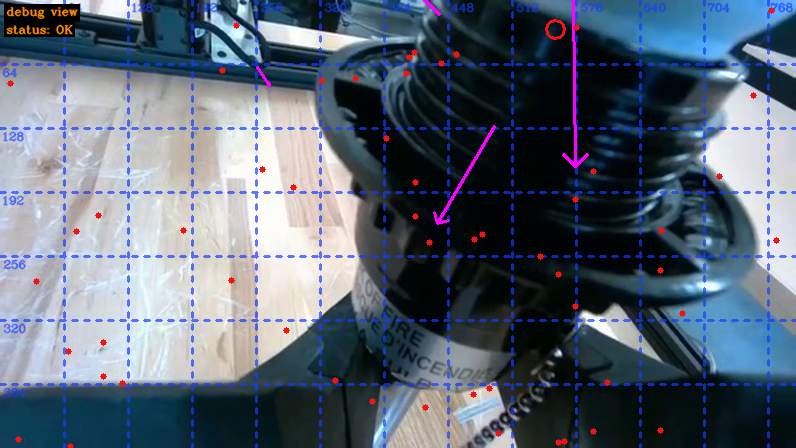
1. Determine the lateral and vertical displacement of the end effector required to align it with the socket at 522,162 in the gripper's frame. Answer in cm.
0.6 right, 4.6 up
